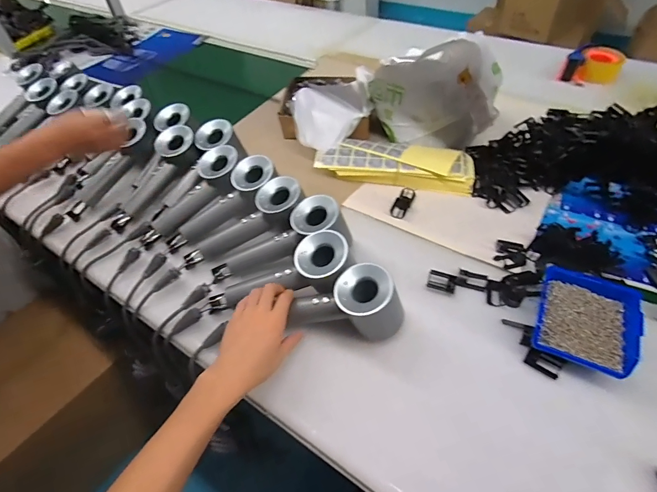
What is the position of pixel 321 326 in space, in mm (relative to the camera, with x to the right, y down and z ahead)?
(-11, 115, 527)

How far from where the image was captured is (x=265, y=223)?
633mm

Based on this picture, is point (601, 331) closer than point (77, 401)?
Yes

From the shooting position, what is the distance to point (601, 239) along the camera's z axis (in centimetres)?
64.6

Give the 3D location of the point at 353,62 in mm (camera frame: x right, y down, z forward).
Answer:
(77, -561, 1130)

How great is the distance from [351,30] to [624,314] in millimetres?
1386

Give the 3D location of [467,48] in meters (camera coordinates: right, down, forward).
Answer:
(0.264, -0.376, 0.703)

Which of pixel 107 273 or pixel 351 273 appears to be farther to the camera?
pixel 107 273

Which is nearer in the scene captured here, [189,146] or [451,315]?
[451,315]

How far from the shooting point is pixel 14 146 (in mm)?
597

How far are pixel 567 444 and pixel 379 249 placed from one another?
35.7 cm

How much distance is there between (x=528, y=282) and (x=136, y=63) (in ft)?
4.675

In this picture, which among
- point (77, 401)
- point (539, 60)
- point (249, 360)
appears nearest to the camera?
point (249, 360)

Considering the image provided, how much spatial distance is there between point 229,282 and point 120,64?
3.781 feet

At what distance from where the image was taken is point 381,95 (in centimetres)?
79.6

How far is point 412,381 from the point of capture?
51.6cm

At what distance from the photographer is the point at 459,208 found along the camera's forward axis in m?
0.714

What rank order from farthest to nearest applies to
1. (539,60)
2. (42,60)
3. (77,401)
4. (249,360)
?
(42,60) > (539,60) > (77,401) > (249,360)

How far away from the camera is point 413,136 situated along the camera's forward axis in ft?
2.661

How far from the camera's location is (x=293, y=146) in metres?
0.903

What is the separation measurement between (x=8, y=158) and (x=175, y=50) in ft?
3.075

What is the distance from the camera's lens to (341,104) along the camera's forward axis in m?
0.852

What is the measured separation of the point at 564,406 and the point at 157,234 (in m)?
0.704
